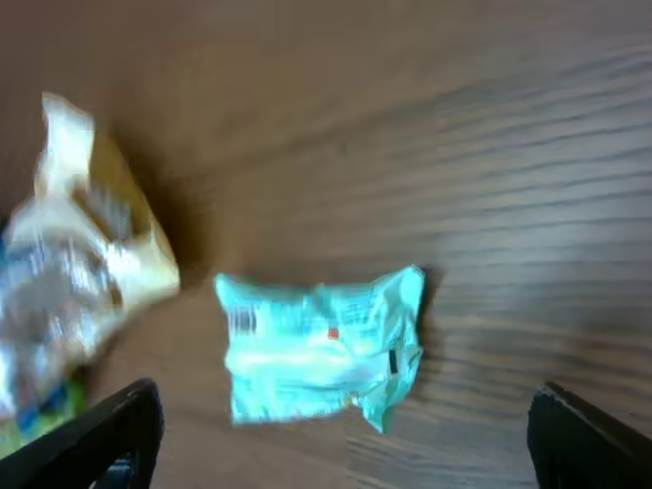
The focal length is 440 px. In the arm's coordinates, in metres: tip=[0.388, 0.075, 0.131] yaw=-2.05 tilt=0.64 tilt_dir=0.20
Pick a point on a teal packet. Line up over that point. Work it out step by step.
Teal packet: pixel (323, 355)
Where the gripper would land: (460, 326)
Error right in the image ≈ -0.057 m
Error up in the image ≈ -0.013 m
Image right, in the arm's axes = (cos(yaw), sin(yaw)) = (cos(-2.05), sin(-2.05)) = (-0.461, -0.887)
Image up, in the arm's axes = (-sin(yaw), cos(yaw)) = (0.887, -0.461)
Move = error right × image right + error up × image up = -0.057 × (-0.461, -0.887) + (-0.013) × (0.887, -0.461) = (0.015, 0.057) m
Target = tip + move = (0.388, 0.075) + (0.015, 0.057) = (0.403, 0.132) m
Distance to move = √(0.015² + 0.057²) = 0.059 m
Lined up before the move (within 0.02 m)? 0.059 ≥ 0.02, so no
